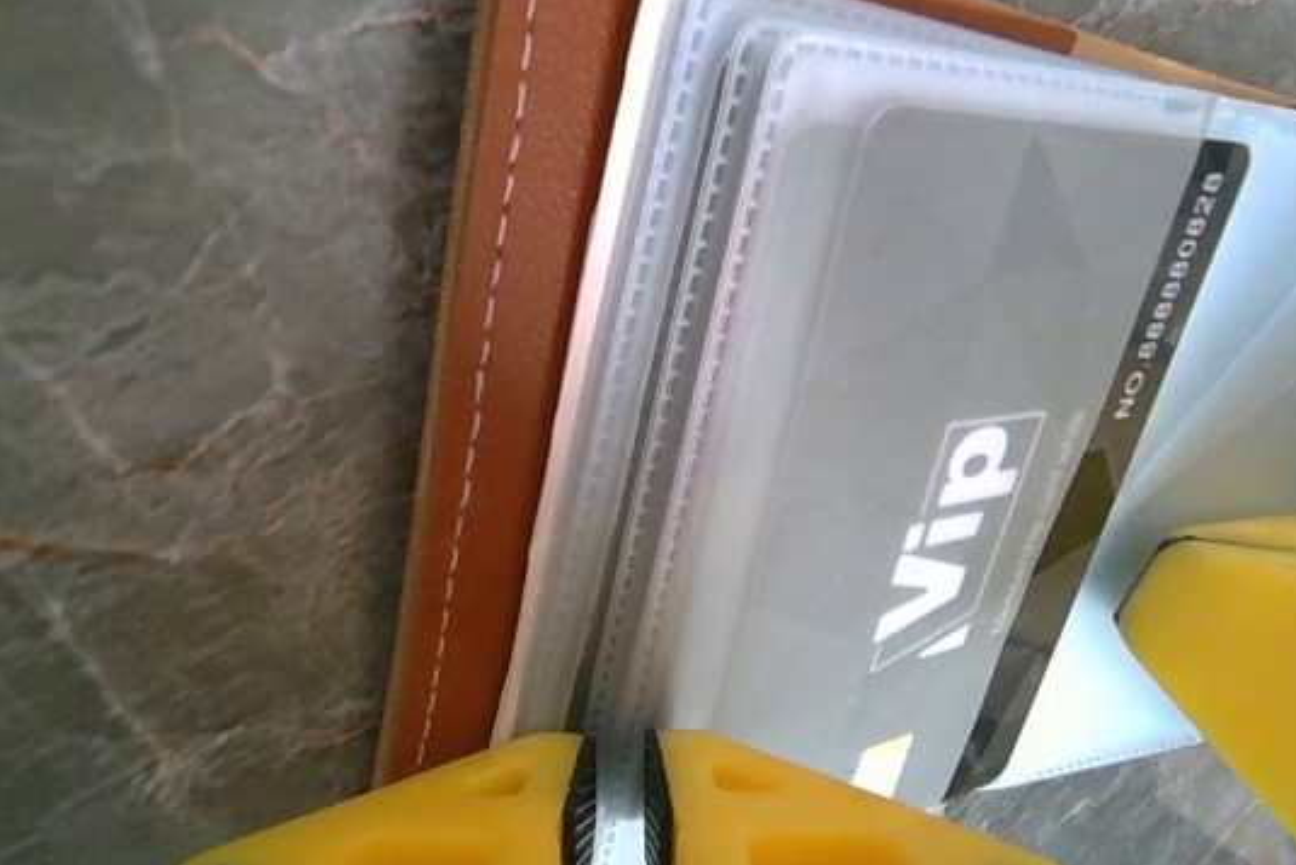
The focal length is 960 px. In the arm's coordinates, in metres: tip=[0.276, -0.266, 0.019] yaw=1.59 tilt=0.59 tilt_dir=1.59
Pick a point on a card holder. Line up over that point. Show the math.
Card holder: pixel (507, 299)
Where the gripper would land: (615, 774)
Gap right in the picture ~ -0.007 m
Gap up in the picture ~ 0.049 m
Picture right, in the arm's axes = (cos(yaw), sin(yaw)) = (cos(1.59), sin(1.59)) = (-0.019, 1.000)
Picture up, in the arm's axes = (-sin(yaw), cos(yaw)) = (-1.000, -0.019)
Move = gap right * picture right + gap up * picture up = -0.007 * (-0.019, 1.000) + 0.049 * (-1.000, -0.019) = (-0.049, -0.008) m
Target = tip + move = (0.276, -0.266) + (-0.049, -0.008) = (0.227, -0.274) m
Distance to move = sqrt((-0.049)**2 + (-0.008)**2) = 0.050 m
Lined up to begin with (within 0.02 m)? 0.050 >= 0.02, so no
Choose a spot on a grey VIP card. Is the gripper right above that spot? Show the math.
Grey VIP card: pixel (931, 493)
Where the gripper would land: (615, 774)
Gap right in the picture ~ 0.035 m
Gap up in the picture ~ 0.022 m
Picture right, in the arm's axes = (cos(yaw), sin(yaw)) = (cos(1.59), sin(1.59)) = (-0.019, 1.000)
Picture up, in the arm's axes = (-sin(yaw), cos(yaw)) = (-1.000, -0.019)
Move = gap right * picture right + gap up * picture up = 0.035 * (-0.019, 1.000) + 0.022 * (-1.000, -0.019) = (-0.023, 0.035) m
Target = tip + move = (0.276, -0.266) + (-0.023, 0.035) = (0.253, -0.231) m
Distance to move = sqrt((-0.023)**2 + 0.035**2) = 0.042 m
Lined up (within 0.02 m)? 0.042 >= 0.02, so no
